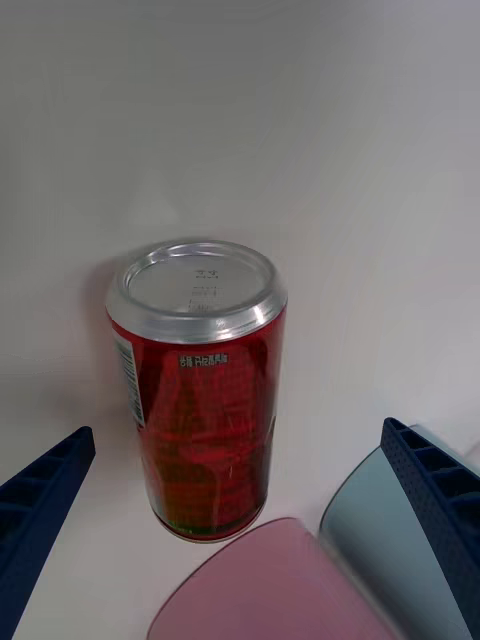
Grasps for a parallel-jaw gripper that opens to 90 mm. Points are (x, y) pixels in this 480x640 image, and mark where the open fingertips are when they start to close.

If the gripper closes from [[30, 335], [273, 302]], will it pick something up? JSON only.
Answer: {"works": true}

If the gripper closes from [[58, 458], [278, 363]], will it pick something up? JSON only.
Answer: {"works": true}

